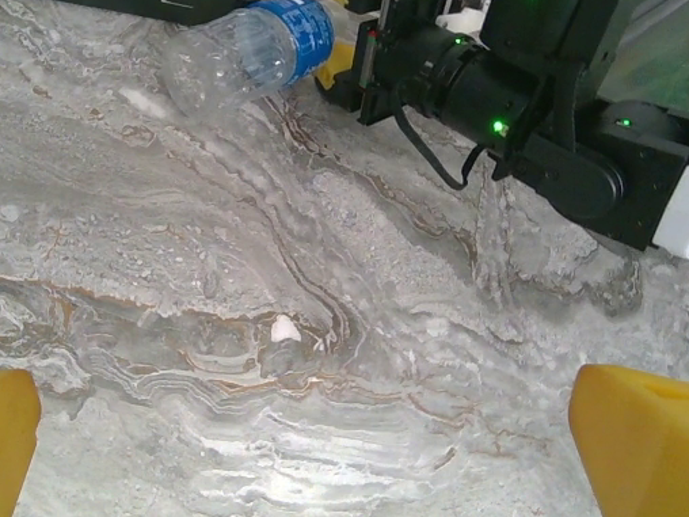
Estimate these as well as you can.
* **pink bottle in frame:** Nope
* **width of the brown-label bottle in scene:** No brown-label bottle visible
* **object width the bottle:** 5.8 centimetres
